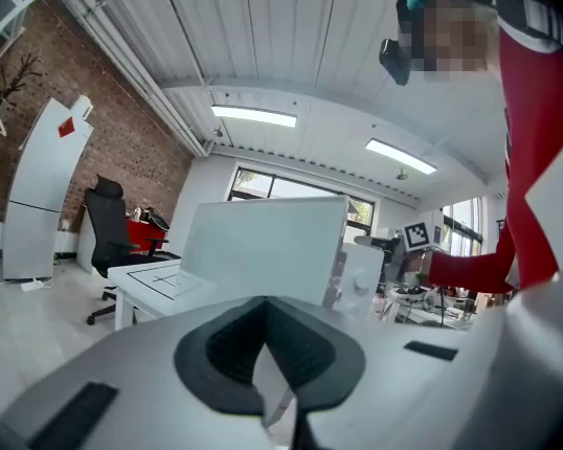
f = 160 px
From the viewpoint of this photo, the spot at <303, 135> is 247 centimetres away.
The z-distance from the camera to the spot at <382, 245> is 37 centimetres.
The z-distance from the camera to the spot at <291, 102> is 182 centimetres.
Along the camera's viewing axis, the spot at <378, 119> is 153 centimetres out.
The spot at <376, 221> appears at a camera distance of 344 centimetres.
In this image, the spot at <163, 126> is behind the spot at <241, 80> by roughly 53 centimetres.
